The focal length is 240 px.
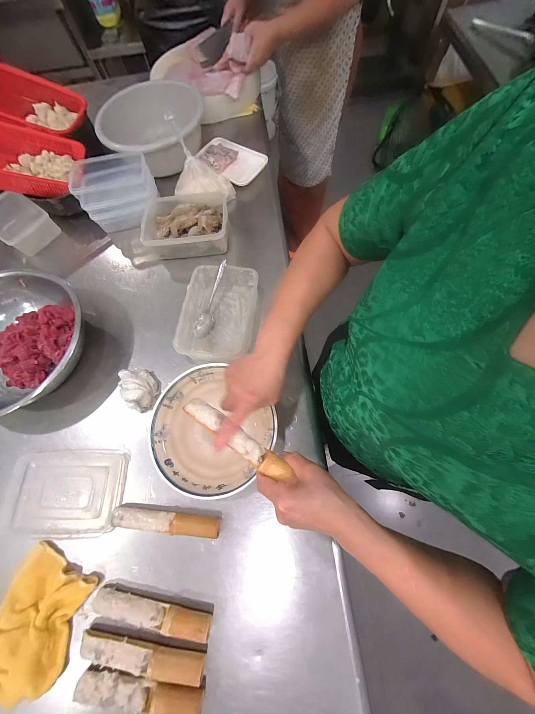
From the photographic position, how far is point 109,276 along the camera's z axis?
25.81 inches

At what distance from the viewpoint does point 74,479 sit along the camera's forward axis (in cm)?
48.8

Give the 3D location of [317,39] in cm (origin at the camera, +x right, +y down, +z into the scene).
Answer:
(14.5, -92.4, 70.7)

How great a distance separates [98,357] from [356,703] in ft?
2.558

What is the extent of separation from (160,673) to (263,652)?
15.5 centimetres

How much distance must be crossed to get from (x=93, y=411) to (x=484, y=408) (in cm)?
65.0

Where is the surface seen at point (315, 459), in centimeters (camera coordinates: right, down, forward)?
(9.3, 19.8, 47.1)

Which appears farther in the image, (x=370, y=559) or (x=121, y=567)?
(x=121, y=567)

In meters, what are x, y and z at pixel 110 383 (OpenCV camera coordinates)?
(-0.354, 0.061, 0.548)

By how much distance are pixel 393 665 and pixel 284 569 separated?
1302 millimetres

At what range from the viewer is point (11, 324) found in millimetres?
593

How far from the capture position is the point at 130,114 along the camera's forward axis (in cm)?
78.1

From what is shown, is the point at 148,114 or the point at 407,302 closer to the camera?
the point at 407,302

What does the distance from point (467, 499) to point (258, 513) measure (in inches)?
14.11

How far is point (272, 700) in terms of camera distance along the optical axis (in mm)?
366

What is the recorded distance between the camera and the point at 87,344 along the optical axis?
590mm

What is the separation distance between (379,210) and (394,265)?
2.82 inches

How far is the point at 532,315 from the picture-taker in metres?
0.149

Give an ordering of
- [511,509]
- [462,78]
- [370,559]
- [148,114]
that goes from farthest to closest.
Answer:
[462,78], [148,114], [370,559], [511,509]

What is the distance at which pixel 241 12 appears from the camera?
0.757 m

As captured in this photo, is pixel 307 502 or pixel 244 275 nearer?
pixel 307 502

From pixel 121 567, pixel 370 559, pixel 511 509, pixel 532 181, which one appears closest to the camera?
pixel 532 181

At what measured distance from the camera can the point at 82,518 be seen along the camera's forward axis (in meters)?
0.460
